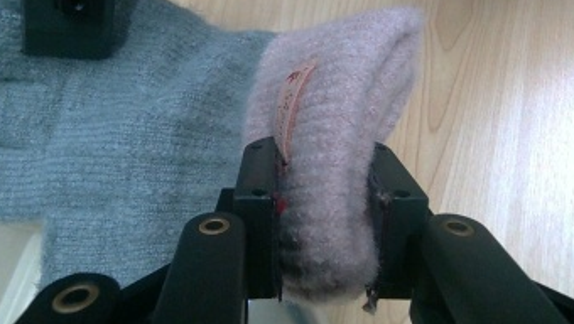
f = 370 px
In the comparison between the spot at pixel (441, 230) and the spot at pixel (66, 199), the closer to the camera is the spot at pixel (441, 230).
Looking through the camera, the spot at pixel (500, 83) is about 0.229 meters away.
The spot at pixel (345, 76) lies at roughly 0.093 meters from the camera.
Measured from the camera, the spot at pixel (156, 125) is 0.103 meters away.
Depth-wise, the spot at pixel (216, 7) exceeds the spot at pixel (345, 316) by 0.108 meters.
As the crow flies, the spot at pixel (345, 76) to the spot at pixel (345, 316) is 0.161 meters.
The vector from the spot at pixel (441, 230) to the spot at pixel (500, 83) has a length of 0.199 meters.
